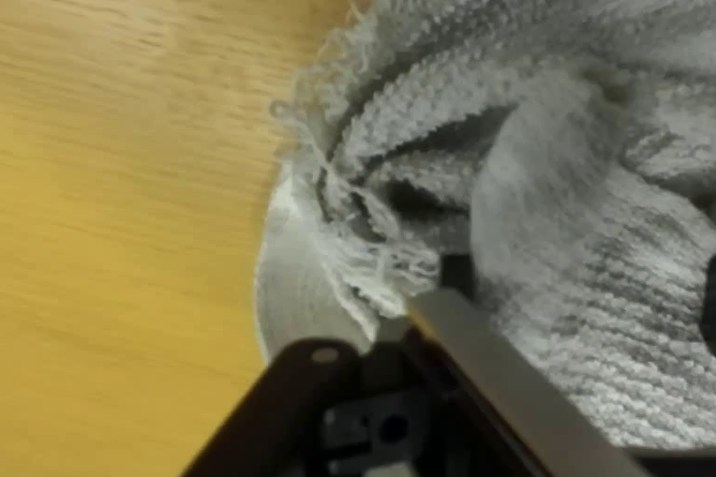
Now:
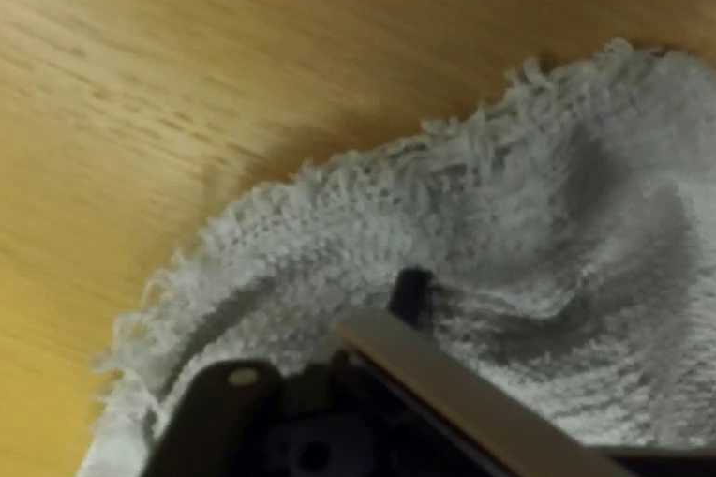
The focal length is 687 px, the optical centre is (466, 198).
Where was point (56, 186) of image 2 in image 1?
[177, 5]
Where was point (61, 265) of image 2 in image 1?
[197, 90]
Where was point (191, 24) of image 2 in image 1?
out of view
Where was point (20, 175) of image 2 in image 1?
[144, 2]
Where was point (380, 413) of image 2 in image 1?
on the gripper
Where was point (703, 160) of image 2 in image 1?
out of view
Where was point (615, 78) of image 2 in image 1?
out of view
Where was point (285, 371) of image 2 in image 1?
on the gripper
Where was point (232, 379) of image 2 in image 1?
on the gripper
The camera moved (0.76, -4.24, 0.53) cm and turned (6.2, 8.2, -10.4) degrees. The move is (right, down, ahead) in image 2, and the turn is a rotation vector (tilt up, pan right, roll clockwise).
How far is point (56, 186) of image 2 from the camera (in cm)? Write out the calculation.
Match in image 1: (177, 5)
Lens distortion: small
Corrected for the turn = (177, 5) rotated by (-6.2, -8.2, 10.4) degrees = (100, 13)
Parallax in y = 13 - 186 = -173 px
Pixels from centre = 13 - 198 = -185 px
Depth = (focal length × move down - pixels from centre × move ahead) / parallax = (687 × (-4.24) - (-185) × 0.53) / (-173) = (-2912.88 - (-98.05)) / (-173) = -2814.83 / (-173) = 16.3 cm
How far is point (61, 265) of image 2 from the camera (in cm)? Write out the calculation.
Match in image 1: (197, 90)
Lens distortion: small
Corrected for the turn = (197, 90) rotated by (-6.2, -8.2, 10.4) degrees = (101, 102)
Parallax in y = 102 - 265 = -163 px
Pixels from centre = 102 - 198 = -96 px
Depth = (focal length × move down - pixels from centre × move ahead) / parallax = (687 × (-4.24) - (-96) × 0.53) / (-163) = (-2912.88 - (-50.88)) / (-163) = -2862 / (-163) = 17.6 cm
